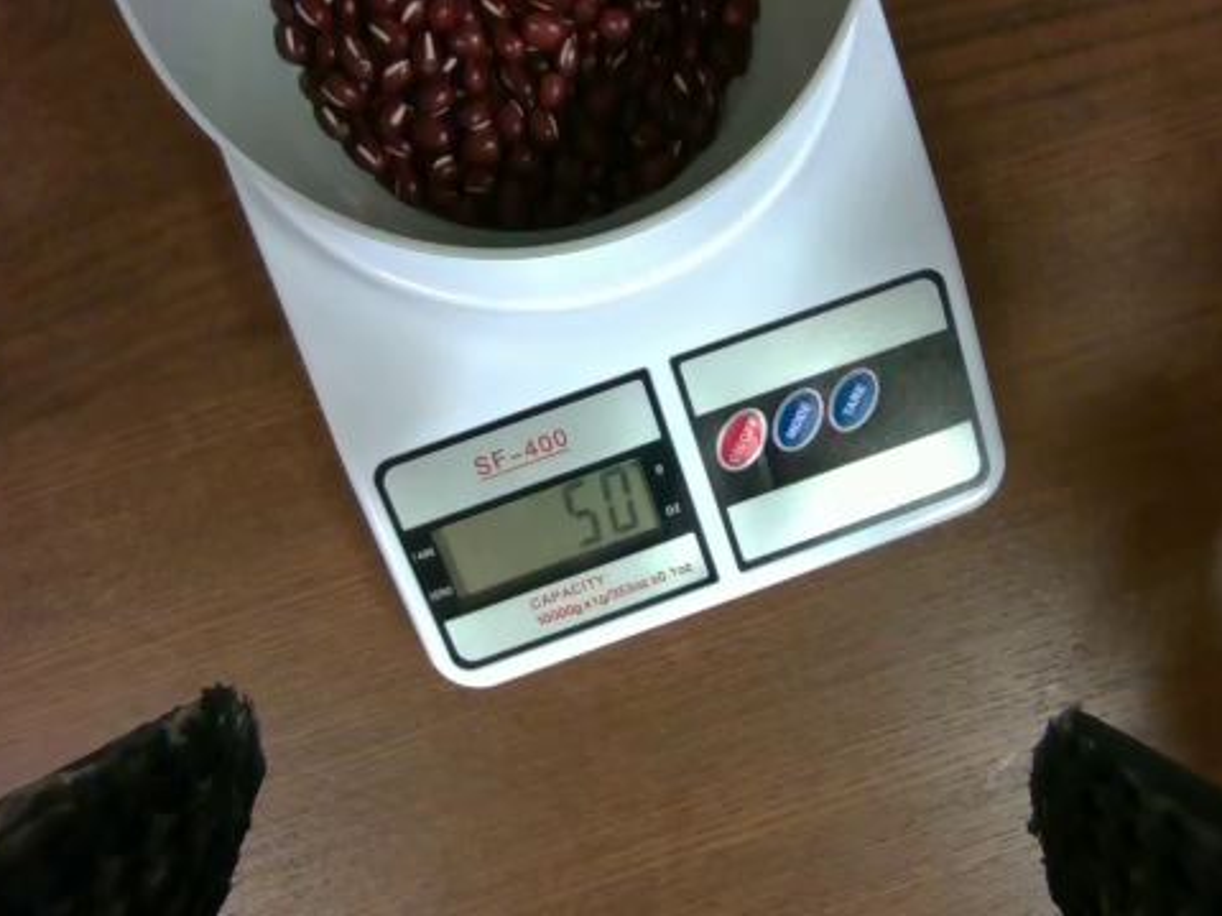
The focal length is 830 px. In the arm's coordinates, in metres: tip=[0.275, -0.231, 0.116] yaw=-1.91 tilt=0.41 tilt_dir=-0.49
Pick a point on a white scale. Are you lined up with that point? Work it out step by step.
White scale: at (623, 458)
Going straight down, the gripper lands at: (630, 574)
Error right in the picture ≈ -0.002 m
Error up in the picture ≈ 0.029 m
Picture right, in the arm's axes = (cos(yaw), sin(yaw)) = (cos(-1.91), sin(-1.91)) = (-0.333, -0.943)
Picture up, in the arm's axes = (-sin(yaw), cos(yaw)) = (0.943, -0.333)
Move = error right × picture right + error up × picture up = -0.002 × (-0.333, -0.943) + 0.029 × (0.943, -0.333) = (0.028, -0.008) m
New position = tip + move = (0.275, -0.231) + (0.028, -0.008) = (0.303, -0.239) m
Distance to move = √(0.028² + (-0.008)²) = 0.029 m
Lined up (within 0.02 m)? 0.029 ≥ 0.02, so no
